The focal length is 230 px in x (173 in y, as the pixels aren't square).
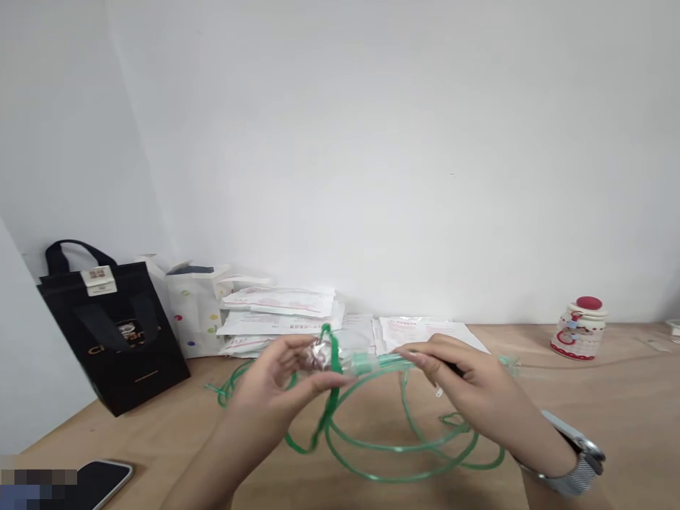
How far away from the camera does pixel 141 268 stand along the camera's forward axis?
1.324ft

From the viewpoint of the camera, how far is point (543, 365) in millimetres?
464

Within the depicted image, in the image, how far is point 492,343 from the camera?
54.7cm

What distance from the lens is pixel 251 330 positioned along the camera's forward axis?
1.600ft

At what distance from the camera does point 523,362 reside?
47.5 cm

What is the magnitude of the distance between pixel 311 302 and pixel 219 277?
0.695ft

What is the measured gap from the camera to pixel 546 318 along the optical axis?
24.19 inches

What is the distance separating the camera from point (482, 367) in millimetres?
163

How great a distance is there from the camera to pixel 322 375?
0.173m

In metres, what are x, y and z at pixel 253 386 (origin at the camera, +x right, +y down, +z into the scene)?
(-0.063, 0.129, 0.173)

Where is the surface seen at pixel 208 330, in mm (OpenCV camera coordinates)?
(-291, 223, 529)

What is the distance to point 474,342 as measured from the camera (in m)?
0.543

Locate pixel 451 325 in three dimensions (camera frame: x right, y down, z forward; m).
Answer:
(0.314, 0.261, 0.615)
